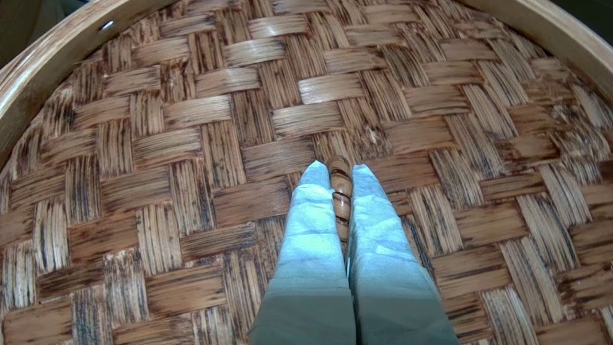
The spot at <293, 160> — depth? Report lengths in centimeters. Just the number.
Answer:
15.2
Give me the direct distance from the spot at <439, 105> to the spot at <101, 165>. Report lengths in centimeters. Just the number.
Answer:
13.4
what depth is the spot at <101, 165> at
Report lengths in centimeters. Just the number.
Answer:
14.9
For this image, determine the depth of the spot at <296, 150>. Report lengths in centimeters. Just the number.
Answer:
15.4
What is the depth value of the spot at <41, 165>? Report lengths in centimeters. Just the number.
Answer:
14.8
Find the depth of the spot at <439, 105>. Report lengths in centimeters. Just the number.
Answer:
16.7
